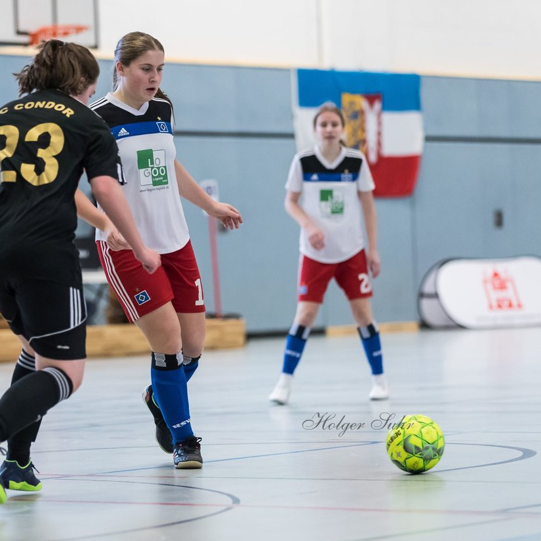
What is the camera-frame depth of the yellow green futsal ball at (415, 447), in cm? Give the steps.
Opposite edges: (415, 414), (415, 474)
Actual size across the line of sight ~ 20.4 cm
Size in pixels = 474 - 414 = 60 px
Focal length ~ 2250 px
Distance from the camera = focal length * actual size / size in pixels = 2250 * 20.4 / 60 = 765.0 cm
